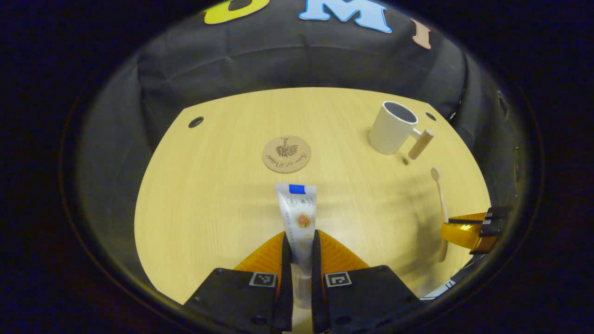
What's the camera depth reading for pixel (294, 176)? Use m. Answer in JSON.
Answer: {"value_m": 0.262}
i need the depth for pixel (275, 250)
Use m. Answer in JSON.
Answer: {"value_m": 0.109}
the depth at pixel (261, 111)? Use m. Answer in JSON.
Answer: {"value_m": 0.400}
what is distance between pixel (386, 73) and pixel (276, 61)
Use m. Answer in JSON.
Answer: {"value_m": 0.534}
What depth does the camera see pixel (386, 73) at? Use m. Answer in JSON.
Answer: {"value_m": 0.481}
